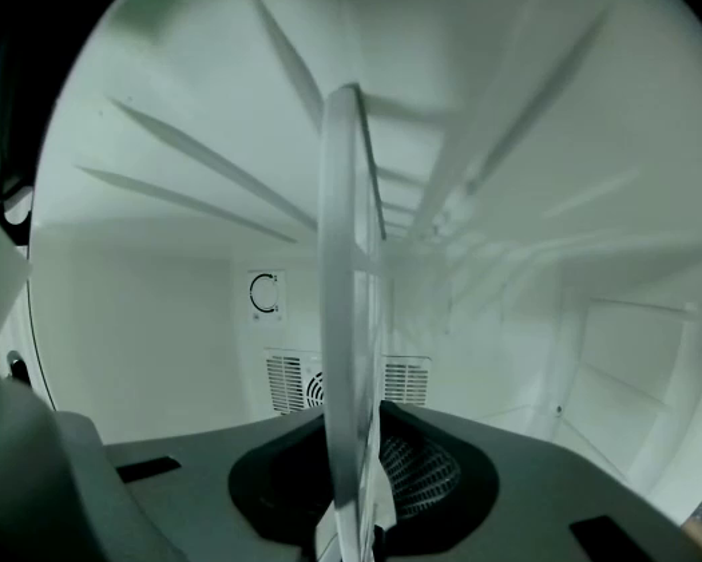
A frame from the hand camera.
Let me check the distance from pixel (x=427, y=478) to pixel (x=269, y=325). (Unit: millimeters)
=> Roughly 213 mm in a straight line.
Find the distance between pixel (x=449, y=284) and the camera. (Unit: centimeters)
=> Maybe 19.3 cm.
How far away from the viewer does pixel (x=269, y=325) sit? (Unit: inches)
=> 8.9 in, roughly.
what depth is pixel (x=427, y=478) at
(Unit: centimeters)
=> About 5.7 cm from the camera.
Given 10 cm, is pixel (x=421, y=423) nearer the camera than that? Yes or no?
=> Yes
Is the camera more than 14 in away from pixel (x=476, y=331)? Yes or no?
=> No
